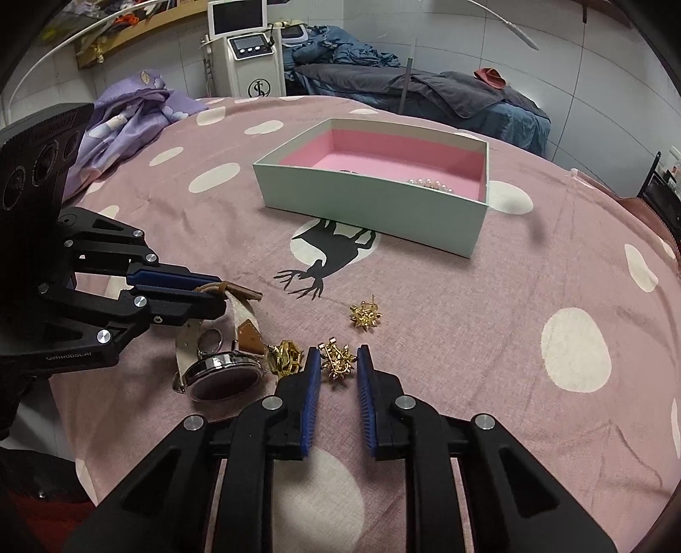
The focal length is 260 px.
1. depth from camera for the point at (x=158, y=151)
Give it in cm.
~37.7 cm
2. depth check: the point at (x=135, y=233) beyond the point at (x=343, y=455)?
yes
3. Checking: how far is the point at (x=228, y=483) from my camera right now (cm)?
~4.4 cm
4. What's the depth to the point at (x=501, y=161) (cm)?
~27.7 cm
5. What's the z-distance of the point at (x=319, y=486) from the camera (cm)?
~8.8 cm
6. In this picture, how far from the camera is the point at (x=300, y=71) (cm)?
~131.2 cm
